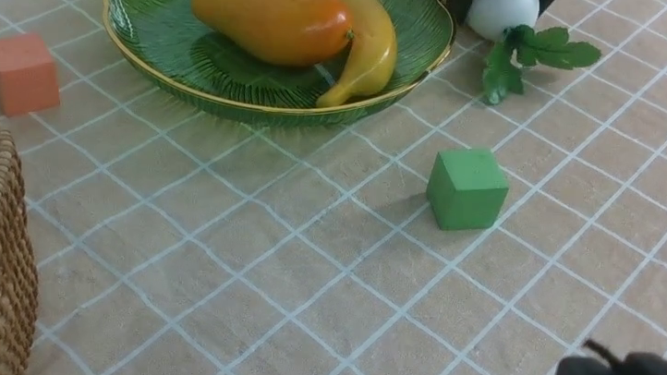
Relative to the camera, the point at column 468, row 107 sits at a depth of 0.641 meters.
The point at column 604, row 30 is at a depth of 0.755 meters.
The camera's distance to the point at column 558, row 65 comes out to 0.654 meters.
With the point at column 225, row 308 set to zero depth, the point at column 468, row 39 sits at 0.245 meters.
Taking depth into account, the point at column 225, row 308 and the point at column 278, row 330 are 0.033 meters apart.
